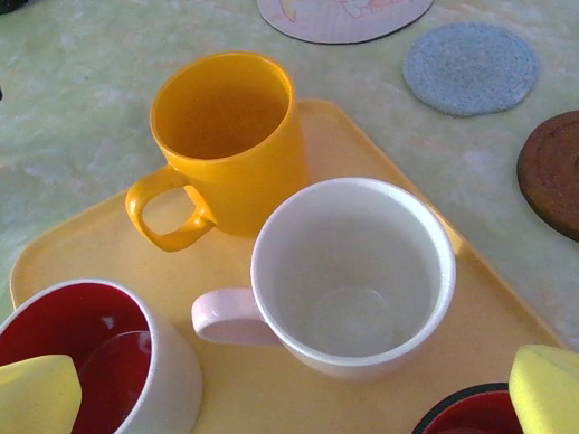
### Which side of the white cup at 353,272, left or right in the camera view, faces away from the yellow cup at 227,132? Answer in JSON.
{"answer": "right"}

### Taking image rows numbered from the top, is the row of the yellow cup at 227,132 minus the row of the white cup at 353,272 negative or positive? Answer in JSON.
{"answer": "negative"}

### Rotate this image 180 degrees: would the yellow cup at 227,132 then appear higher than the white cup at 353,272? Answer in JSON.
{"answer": "no"}

